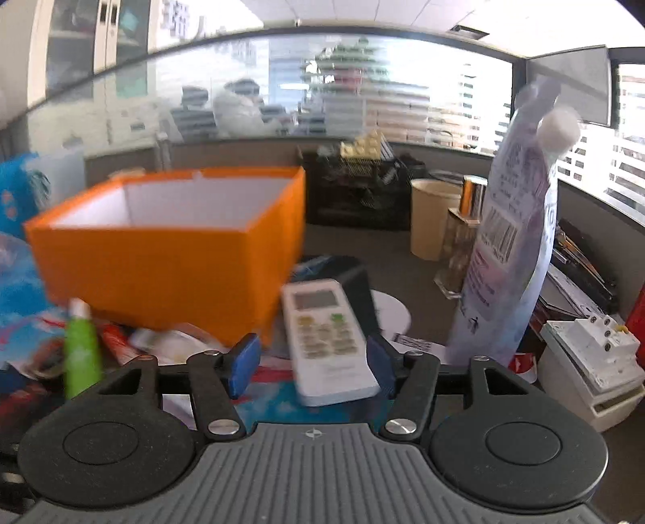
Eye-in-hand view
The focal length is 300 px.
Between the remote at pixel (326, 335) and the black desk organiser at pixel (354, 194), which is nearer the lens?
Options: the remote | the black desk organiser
the remote
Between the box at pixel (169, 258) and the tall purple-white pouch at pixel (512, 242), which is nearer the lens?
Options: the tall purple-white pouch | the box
the tall purple-white pouch
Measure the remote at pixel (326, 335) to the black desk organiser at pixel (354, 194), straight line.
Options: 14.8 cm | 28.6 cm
28.6 cm
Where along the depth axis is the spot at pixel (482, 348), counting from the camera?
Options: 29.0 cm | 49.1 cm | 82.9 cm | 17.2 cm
17.2 cm
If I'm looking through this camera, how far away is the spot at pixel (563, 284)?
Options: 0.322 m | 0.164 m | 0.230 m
0.230 m
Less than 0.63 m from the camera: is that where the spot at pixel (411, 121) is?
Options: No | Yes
Yes
